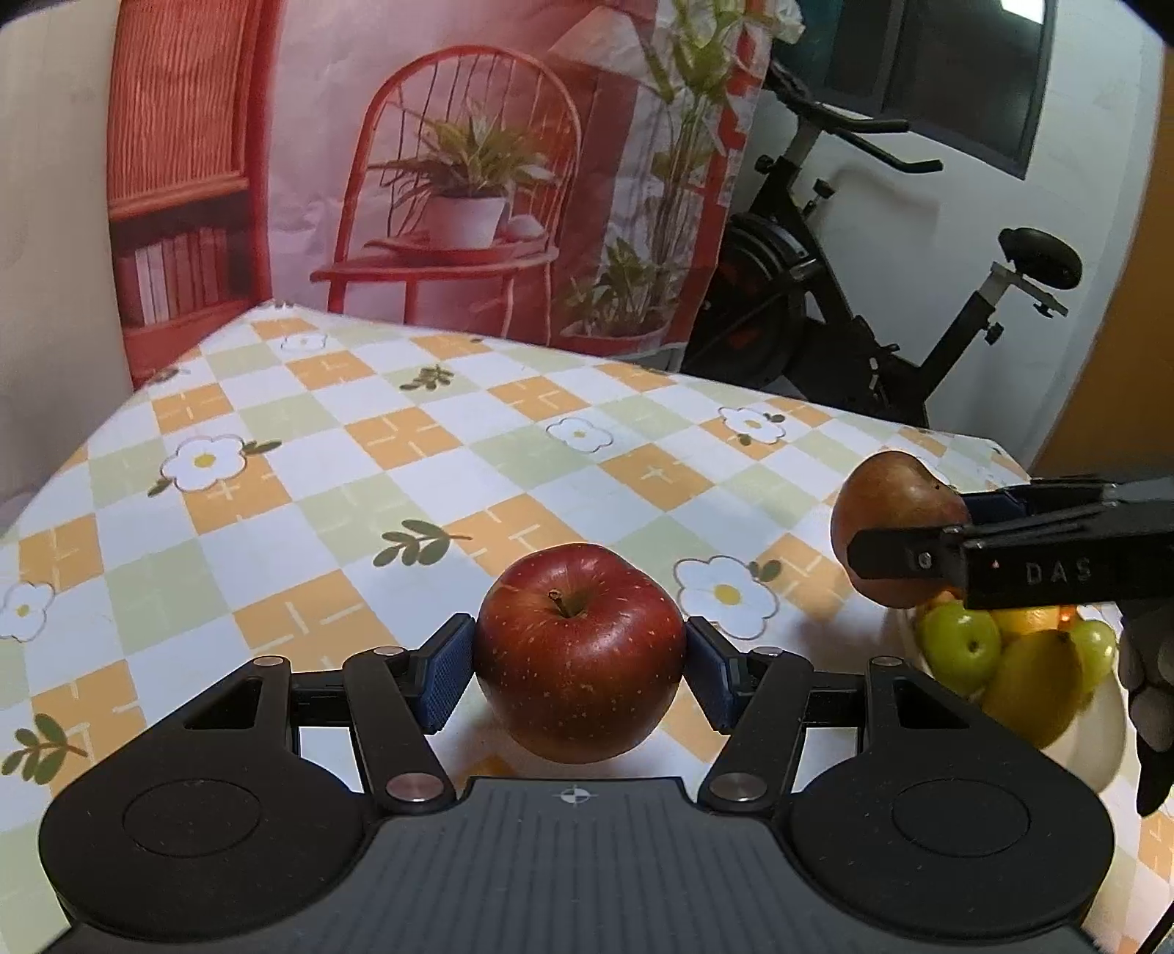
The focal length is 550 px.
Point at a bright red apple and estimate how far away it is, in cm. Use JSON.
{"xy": [580, 641], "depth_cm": 12.7}
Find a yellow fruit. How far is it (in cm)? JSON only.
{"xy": [1025, 687], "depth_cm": 17.0}
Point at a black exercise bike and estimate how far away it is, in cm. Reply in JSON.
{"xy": [756, 332], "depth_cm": 132.3}
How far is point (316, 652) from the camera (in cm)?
19.4
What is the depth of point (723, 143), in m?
1.018
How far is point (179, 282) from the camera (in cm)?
50.9
